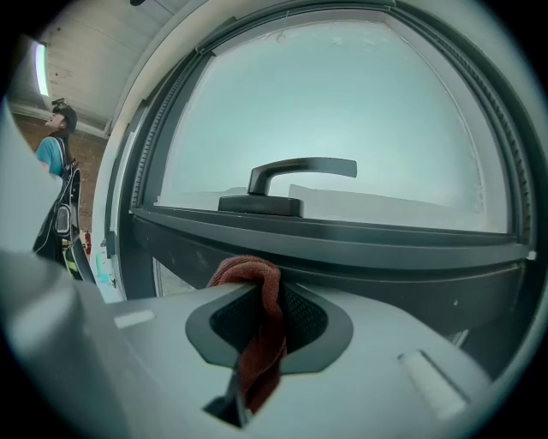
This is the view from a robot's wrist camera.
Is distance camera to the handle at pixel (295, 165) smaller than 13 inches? Yes.
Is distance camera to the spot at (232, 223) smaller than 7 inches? Yes.
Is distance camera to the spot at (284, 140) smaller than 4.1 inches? No.
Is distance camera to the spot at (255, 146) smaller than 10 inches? Yes.
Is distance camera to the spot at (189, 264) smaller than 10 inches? Yes.
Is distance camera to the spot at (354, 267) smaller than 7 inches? Yes.
